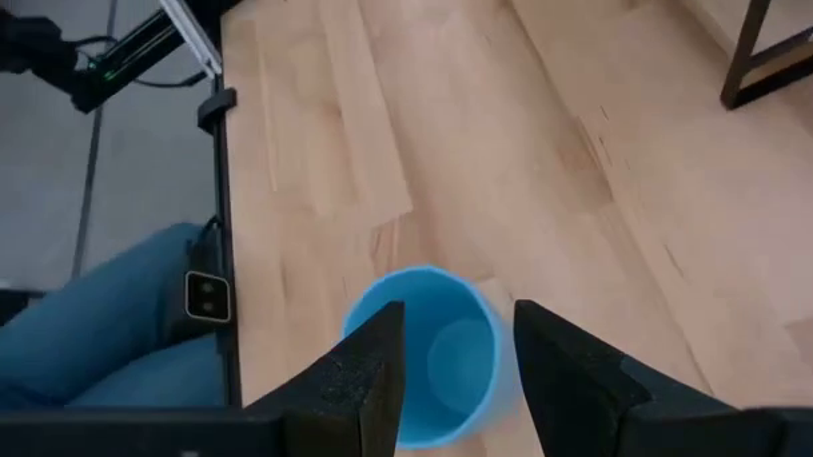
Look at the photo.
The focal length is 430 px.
Q: If the blue mug at x=461, y=392 were stacked directly on top of the black frame rail at x=740, y=94, which way would the blue mug at x=461, y=392 have to shift sideways in the image: right or left?
A: right
Q: Which side of the frame should the arm head for if it wants to avoid the black frame rail at x=740, y=94: left or right?
A: left
